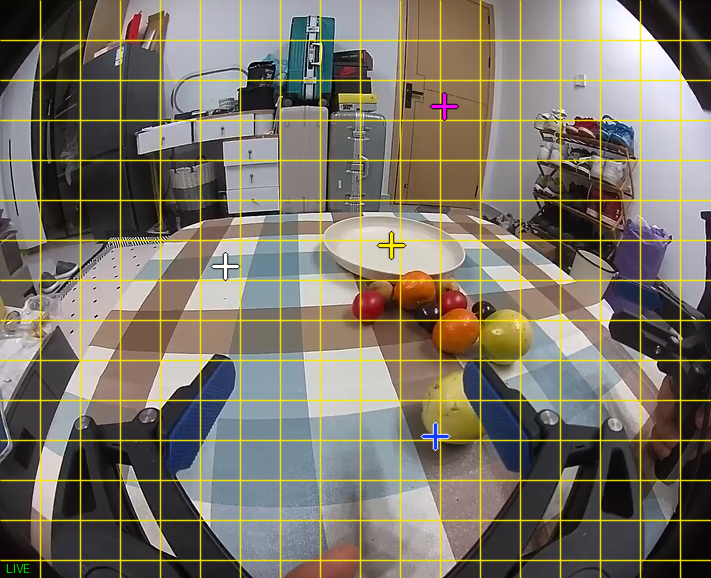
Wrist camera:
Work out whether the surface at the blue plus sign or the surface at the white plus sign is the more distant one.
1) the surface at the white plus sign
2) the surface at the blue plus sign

1

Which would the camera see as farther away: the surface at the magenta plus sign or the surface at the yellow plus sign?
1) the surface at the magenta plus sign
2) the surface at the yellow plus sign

1

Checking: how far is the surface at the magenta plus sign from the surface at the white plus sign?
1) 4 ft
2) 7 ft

2

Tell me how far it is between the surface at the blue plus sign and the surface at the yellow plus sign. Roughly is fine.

1 ft

